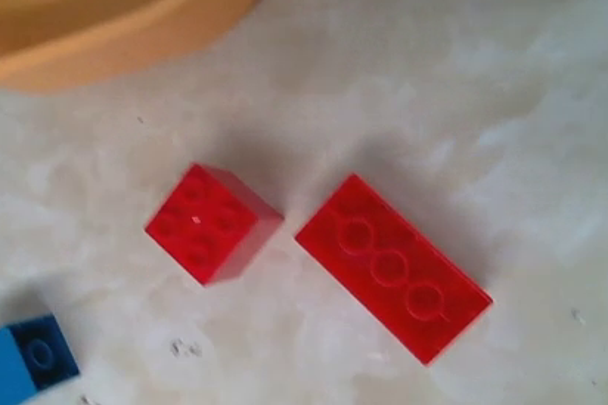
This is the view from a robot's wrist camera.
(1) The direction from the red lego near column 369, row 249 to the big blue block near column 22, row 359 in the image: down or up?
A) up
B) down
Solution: B
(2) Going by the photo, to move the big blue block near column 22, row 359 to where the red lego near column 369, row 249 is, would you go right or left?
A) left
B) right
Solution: B
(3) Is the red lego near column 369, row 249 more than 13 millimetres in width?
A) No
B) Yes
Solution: B
